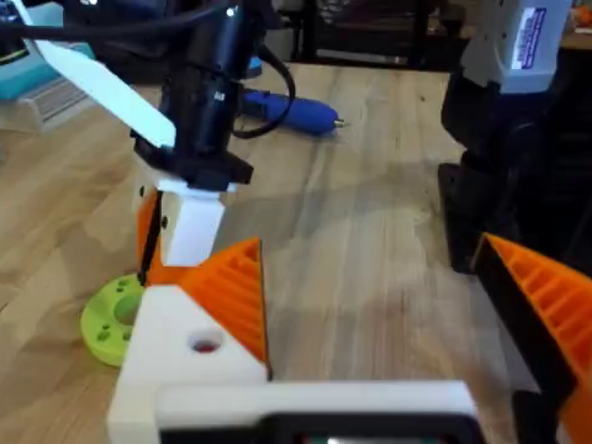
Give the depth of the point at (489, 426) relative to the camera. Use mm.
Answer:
around 307 mm
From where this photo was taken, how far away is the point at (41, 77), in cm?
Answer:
around 65.0 cm
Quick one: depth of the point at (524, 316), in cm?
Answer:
around 13.7 cm
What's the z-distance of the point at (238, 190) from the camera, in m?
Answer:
around 0.533 m
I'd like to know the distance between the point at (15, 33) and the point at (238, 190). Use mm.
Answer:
around 322 mm
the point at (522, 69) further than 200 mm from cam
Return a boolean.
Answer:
true
